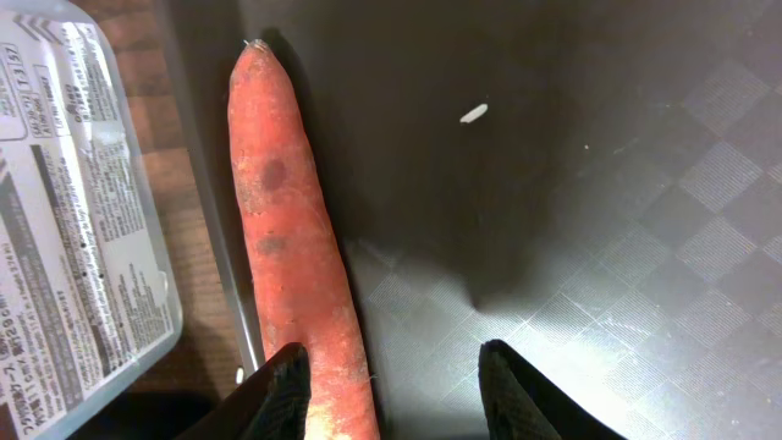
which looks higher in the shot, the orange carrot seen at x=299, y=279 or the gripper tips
The orange carrot seen at x=299, y=279

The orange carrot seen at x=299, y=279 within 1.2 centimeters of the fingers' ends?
No

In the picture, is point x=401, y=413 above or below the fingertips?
Below

